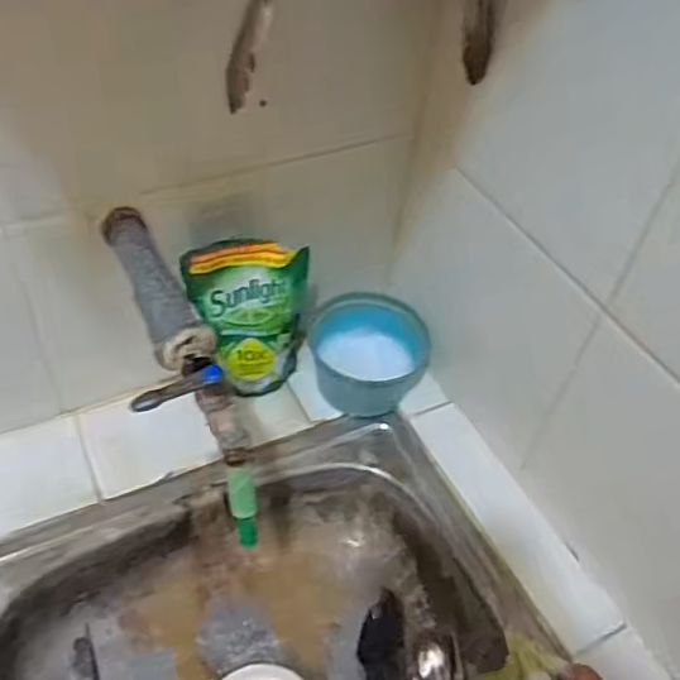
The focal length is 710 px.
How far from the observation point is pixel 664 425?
1.908 feet

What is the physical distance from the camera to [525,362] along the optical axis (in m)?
0.670

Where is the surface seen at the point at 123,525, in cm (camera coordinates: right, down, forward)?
(-18.7, 15.9, 61.6)

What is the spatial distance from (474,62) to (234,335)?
0.983 ft

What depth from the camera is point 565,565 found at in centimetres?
60.1

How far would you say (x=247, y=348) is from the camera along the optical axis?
0.646 meters

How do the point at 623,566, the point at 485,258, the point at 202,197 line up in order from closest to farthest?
the point at 202,197, the point at 623,566, the point at 485,258

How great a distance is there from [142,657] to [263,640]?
0.347 feet

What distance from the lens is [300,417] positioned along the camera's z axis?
67.3 centimetres

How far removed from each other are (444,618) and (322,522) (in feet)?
0.471

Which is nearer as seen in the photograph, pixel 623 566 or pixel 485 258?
pixel 623 566

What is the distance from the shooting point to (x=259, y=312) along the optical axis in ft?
2.036

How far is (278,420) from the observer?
673 millimetres

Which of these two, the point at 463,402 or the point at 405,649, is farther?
the point at 463,402

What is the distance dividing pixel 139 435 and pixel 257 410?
0.375 ft

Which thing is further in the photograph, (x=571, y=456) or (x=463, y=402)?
(x=463, y=402)

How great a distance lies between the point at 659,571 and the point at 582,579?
6.2cm

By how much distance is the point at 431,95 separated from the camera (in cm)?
59.0

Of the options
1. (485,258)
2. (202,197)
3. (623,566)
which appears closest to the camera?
(202,197)

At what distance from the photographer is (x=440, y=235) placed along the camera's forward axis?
68.9cm

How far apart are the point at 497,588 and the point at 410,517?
4.23 inches

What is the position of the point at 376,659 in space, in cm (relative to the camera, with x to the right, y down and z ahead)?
(3.2, 28.3, 63.3)

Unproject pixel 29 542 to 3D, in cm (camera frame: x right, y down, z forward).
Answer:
(-24.9, 16.3, 57.3)
